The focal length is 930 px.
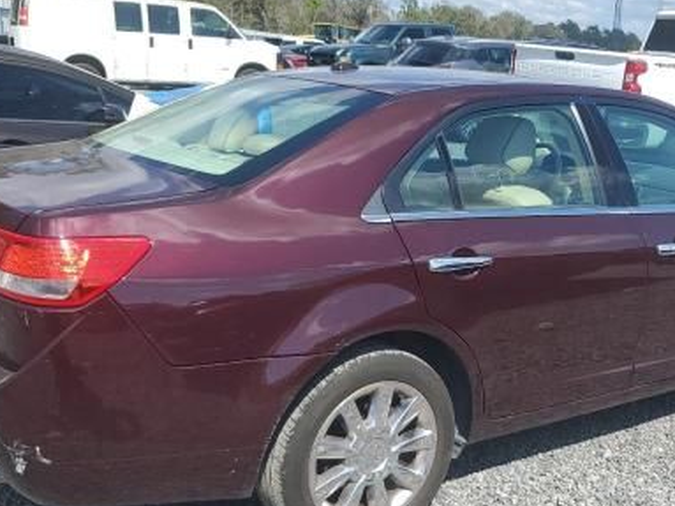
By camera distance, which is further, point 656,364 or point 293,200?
point 656,364

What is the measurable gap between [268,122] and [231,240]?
0.80 meters

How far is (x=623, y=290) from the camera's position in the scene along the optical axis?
146 inches

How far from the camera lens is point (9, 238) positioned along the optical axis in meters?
2.80

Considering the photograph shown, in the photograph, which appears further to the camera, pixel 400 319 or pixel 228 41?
pixel 228 41

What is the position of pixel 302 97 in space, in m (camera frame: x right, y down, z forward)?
(-0.13, -0.60, 3.68)

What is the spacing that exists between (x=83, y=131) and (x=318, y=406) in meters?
4.40

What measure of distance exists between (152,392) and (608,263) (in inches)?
73.5

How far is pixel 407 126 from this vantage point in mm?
3314

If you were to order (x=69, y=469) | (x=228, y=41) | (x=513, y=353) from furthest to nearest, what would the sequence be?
(x=228, y=41), (x=513, y=353), (x=69, y=469)

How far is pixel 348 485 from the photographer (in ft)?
10.4

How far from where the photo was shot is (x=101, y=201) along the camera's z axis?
288cm

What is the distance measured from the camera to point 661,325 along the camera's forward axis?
388cm

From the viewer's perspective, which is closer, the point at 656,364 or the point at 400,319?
the point at 400,319

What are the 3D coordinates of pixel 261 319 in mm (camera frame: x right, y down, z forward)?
(-227, 203, 2849)

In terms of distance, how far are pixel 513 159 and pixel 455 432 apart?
109cm

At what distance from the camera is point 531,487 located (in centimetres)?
374

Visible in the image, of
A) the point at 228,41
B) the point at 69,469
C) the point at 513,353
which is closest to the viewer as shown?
the point at 69,469

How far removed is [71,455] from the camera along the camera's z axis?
276cm

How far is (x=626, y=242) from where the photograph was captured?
12.1 feet

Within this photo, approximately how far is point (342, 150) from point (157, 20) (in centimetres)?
1723

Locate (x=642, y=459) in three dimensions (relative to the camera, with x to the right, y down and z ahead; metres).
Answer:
(1.35, 0.91, 4.00)

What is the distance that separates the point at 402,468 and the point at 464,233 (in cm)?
86
